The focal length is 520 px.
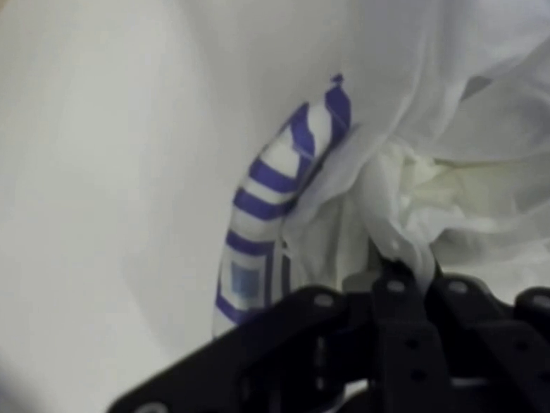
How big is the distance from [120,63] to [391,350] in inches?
4.14

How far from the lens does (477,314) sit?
0.368ft

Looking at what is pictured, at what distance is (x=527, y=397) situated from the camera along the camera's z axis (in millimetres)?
82

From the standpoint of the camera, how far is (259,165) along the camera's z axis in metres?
0.151

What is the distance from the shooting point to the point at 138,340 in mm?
176

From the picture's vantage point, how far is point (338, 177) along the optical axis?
0.498ft

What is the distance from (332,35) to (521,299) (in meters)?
0.087

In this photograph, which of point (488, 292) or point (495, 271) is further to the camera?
point (495, 271)

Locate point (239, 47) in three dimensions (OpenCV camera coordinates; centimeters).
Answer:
(-1.0, -4.5, 14.6)

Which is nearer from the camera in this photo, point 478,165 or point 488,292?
point 488,292

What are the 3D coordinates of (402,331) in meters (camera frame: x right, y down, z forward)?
(0.025, 0.025, 0.100)

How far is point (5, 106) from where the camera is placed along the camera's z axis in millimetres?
148

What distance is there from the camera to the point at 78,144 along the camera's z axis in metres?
0.153

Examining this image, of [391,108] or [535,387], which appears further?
[391,108]

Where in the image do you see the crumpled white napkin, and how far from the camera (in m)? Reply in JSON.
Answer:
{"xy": [522, 127], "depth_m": 0.147}

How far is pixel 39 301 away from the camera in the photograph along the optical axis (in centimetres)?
17.0

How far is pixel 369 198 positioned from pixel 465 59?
4.7 cm

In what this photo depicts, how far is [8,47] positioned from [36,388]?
11.2cm
